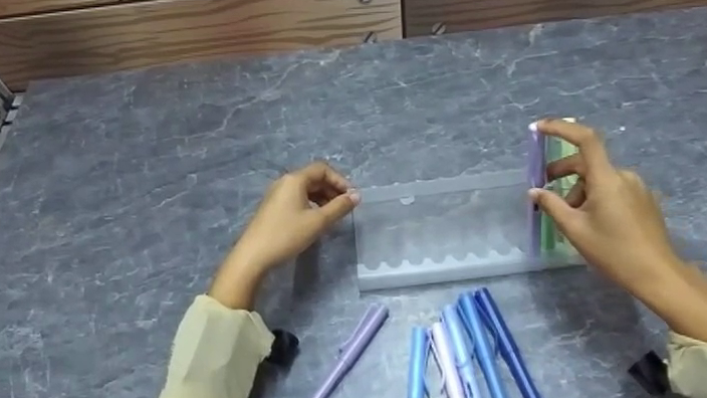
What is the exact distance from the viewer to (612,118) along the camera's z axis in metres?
0.631

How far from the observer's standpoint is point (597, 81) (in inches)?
26.05

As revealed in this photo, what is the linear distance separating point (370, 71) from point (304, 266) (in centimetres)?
28.6

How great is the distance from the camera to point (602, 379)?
0.480 metres

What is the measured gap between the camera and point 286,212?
47.1 cm

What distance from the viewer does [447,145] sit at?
63.3cm

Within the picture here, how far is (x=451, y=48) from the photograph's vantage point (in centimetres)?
72.0

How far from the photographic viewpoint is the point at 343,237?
0.579 meters

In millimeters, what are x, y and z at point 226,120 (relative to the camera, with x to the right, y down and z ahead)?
(-162, -100, 691)

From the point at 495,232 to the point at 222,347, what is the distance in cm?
29.3

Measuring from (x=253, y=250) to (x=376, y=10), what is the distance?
0.394 m

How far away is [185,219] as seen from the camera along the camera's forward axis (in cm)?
61.5

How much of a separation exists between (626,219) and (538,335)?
16.0cm

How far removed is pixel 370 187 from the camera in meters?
0.610

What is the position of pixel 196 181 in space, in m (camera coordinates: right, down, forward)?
(-0.187, -0.021, 0.643)

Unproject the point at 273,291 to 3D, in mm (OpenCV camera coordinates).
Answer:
(-81, 94, 555)

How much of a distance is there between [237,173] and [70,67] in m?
0.336

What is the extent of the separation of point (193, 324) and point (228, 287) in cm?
3.9
